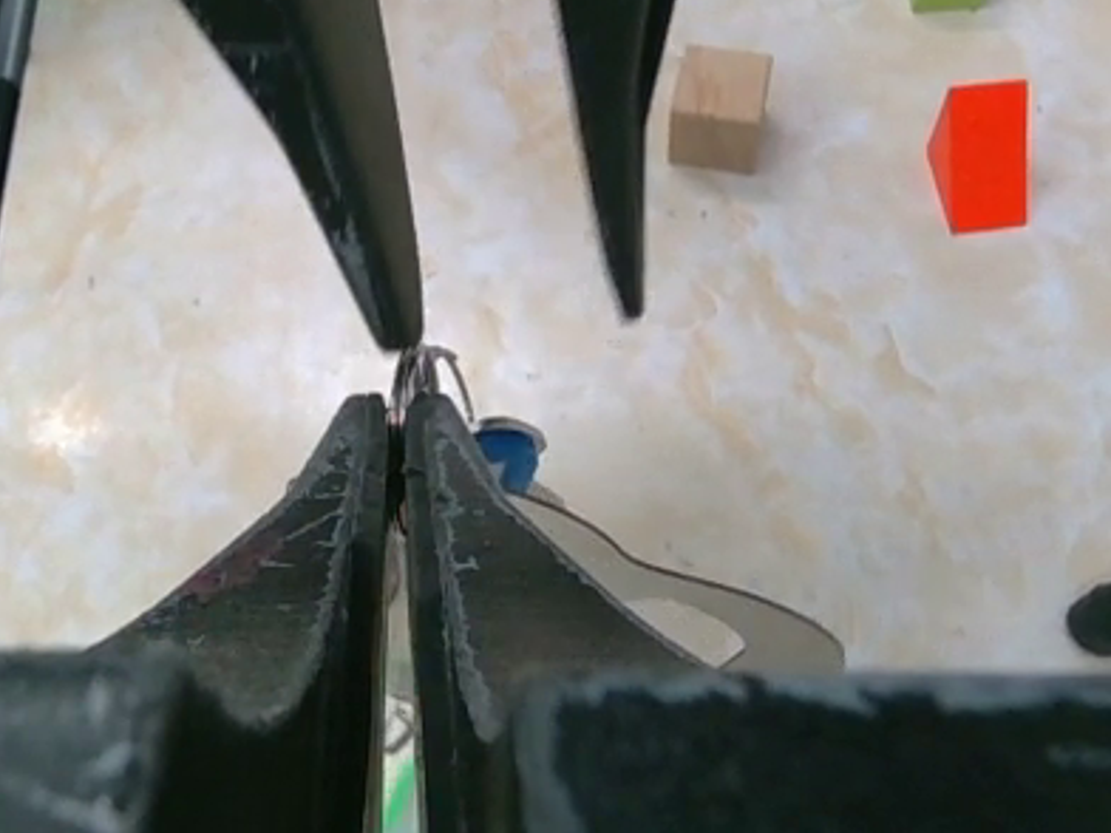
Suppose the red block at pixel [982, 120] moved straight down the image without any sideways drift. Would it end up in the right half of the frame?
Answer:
Yes
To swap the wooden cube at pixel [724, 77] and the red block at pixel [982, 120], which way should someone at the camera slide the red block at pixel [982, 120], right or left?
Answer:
Left
